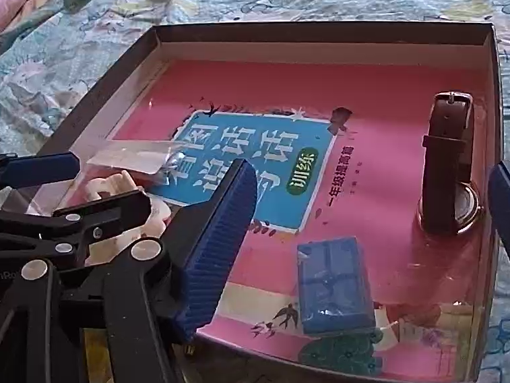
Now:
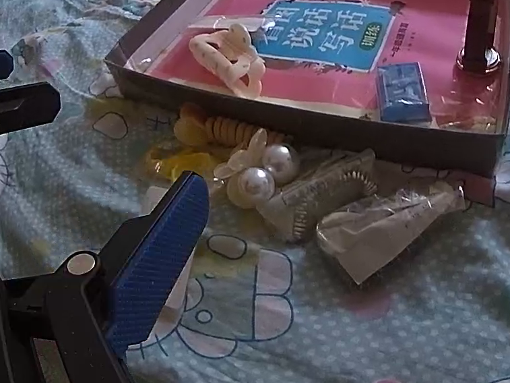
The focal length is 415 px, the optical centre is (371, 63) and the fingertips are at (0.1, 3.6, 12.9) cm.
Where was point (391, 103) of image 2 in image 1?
[312, 315]
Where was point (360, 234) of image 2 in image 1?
out of view
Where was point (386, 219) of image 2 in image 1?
out of view
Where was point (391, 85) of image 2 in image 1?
[315, 282]
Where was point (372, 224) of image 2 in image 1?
out of view
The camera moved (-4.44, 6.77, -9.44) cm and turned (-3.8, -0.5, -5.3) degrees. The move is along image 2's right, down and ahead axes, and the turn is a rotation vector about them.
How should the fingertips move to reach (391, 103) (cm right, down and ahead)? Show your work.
In image 1: (312, 315)
Lens distortion: too large to triangulate
Depth by eye ≈ 25.0 cm
Right of the camera = (x - centre x) · depth / focal length = (391 - 371) · 25.0 / 415 = 1.2 cm
Down from the camera = (y - centre y) · depth / focal length = (103 - 63) · 25.0 / 415 = 2.4 cm
Offset = (right, down, depth) - fingertips = (1.2, 2.4, 25.0) - (0.1, 3.6, 12.9) = (1.1, -1.2, 12.1) cm
Between the fingers? no
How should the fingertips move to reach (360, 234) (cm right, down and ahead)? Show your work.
In image 1: out of view, so can't triangulate
Depth by eye ≈ 18.9 cm
Right of the camera ≈ -0.6 cm
Down from the camera ≈ 8.3 cm
Offset = (right, down, depth) - fingertips = (-0.6, 8.3, 18.9) - (0.1, 3.6, 12.9) = (-0.7, 4.7, 6.0) cm
Between the fingers? no
